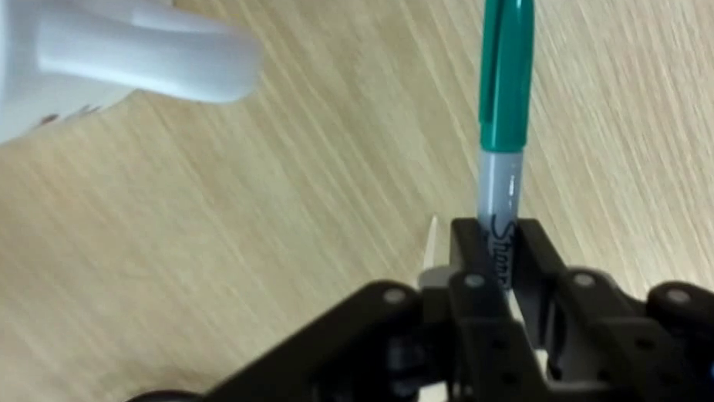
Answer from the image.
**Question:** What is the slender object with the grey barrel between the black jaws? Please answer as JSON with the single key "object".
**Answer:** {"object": "marker"}

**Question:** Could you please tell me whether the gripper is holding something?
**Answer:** Yes, it is.

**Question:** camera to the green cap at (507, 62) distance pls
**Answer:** About 0.148 m from the camera.

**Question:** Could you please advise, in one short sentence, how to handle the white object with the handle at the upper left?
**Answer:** Please grasp it gently by its handle and keep it upright in case there is anything inside.

